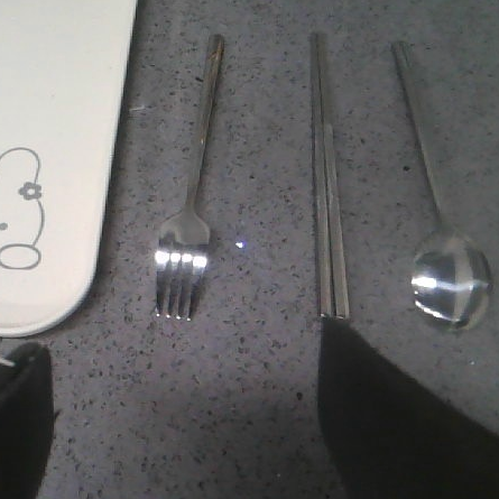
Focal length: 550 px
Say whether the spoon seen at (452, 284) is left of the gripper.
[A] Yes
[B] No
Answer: [B]
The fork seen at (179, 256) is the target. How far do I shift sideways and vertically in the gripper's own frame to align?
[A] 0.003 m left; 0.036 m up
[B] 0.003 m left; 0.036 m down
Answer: [B]
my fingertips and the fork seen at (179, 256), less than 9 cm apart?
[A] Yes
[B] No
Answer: [B]
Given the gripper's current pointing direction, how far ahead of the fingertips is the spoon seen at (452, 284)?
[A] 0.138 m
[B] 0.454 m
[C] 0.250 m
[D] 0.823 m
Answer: [A]
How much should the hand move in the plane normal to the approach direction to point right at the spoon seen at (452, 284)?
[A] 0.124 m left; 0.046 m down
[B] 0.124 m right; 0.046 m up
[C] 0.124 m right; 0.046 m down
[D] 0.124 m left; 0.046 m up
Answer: [C]
